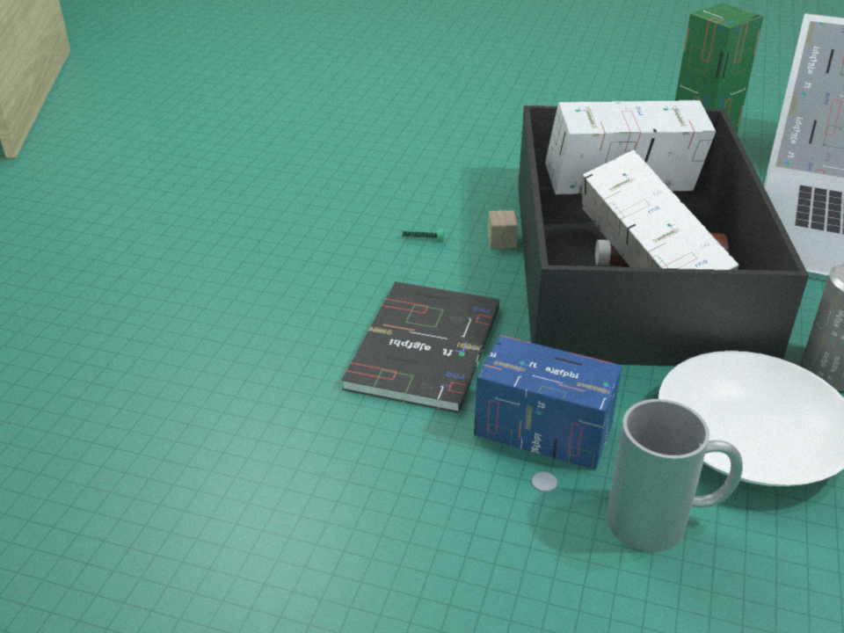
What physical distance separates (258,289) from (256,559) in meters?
0.394

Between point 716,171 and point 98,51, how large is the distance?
1.113 m

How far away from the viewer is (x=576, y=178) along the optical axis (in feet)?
3.729

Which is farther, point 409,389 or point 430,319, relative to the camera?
point 430,319

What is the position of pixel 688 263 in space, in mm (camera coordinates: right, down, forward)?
(281, -56, 984)

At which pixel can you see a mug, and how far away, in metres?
[663, 480], 0.740 metres

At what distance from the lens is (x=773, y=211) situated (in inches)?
39.64

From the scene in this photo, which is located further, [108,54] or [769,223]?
[108,54]

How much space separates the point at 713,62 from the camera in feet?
4.180

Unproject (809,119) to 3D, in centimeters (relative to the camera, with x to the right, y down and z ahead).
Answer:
(53.0, -27.0, 127.8)

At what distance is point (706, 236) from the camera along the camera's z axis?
0.999 meters

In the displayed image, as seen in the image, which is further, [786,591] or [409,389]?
[409,389]

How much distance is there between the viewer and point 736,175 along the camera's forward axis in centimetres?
113.2

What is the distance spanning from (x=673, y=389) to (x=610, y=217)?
0.752ft

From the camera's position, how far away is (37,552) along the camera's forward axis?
0.791 metres

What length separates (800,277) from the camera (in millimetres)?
912

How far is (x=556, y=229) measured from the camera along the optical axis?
1.199m

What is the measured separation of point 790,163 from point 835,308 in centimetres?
44.7

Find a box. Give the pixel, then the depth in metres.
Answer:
(719, 58), 1.263 metres
